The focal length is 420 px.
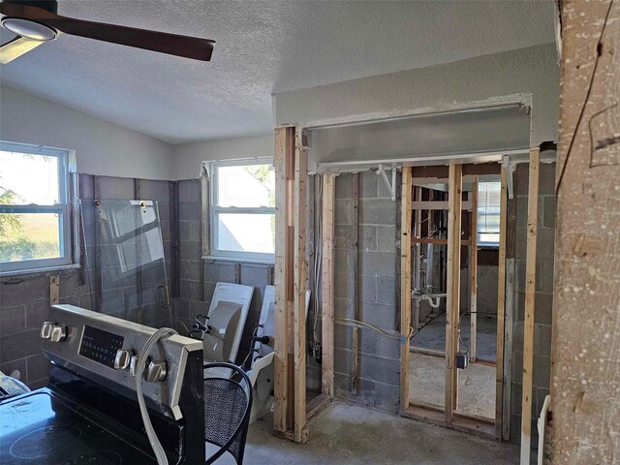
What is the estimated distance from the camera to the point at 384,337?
358 cm

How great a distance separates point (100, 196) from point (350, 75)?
283 cm

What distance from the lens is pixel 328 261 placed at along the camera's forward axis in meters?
3.71

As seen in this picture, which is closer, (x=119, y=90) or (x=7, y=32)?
(x=7, y=32)

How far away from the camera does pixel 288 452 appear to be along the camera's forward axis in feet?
9.30

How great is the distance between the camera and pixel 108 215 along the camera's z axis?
411 centimetres

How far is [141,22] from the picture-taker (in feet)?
7.01

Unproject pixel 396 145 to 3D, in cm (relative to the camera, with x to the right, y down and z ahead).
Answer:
(64, -64, 310)

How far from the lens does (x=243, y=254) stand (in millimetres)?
4441

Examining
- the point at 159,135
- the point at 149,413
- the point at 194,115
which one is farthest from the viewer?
the point at 159,135

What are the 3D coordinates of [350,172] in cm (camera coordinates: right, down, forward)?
(35, -52, 363)

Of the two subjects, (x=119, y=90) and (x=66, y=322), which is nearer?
(x=66, y=322)

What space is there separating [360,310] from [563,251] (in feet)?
10.9

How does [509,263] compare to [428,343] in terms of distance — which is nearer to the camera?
[509,263]

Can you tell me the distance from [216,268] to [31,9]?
3375mm

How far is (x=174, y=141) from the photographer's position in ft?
15.3

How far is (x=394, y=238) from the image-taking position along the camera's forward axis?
3504 millimetres

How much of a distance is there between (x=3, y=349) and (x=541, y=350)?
159 inches

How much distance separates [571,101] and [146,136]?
4.63 meters

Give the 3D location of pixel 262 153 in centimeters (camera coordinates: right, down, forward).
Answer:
(-48, -79, 419)

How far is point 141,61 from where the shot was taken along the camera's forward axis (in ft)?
8.67

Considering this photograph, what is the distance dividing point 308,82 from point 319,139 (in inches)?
32.1

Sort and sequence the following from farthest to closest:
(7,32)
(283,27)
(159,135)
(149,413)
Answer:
1. (159,135)
2. (7,32)
3. (283,27)
4. (149,413)
